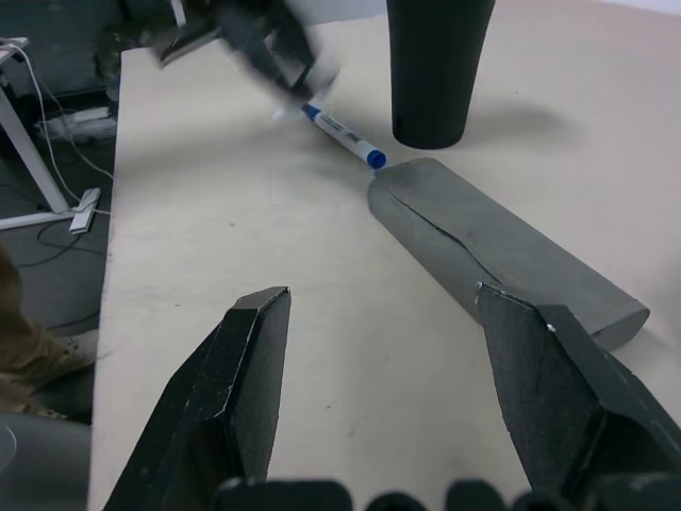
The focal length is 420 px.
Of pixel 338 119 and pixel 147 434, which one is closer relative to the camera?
pixel 147 434

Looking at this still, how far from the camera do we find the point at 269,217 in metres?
0.230

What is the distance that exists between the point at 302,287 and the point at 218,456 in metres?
0.127

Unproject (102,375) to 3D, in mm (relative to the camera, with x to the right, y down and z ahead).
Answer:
(-85, 43, 151)

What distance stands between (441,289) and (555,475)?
0.115 meters

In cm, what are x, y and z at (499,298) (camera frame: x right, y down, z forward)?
(3.6, 0.9, 9.2)

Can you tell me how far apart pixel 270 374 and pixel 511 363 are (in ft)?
0.154

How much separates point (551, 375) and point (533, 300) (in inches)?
0.62

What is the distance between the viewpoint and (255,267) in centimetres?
19.9

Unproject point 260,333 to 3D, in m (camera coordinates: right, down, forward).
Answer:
(-0.013, 0.013, 0.072)

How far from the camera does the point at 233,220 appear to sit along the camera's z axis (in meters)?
0.230

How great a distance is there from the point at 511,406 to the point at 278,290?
0.057 metres

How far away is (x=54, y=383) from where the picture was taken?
35.81 inches

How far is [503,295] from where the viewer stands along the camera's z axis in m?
0.090

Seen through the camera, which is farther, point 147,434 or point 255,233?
point 255,233

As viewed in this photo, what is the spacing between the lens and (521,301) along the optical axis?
8.1 cm

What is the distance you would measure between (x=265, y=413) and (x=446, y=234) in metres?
0.120

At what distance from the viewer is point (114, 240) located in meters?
0.221

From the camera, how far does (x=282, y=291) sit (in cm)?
10.4

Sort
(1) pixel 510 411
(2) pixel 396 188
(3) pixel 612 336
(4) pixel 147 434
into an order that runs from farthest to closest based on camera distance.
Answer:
(2) pixel 396 188 → (3) pixel 612 336 → (1) pixel 510 411 → (4) pixel 147 434

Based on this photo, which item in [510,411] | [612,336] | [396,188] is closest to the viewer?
[510,411]

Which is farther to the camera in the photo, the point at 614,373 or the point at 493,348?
the point at 493,348

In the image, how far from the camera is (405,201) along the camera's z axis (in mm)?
193
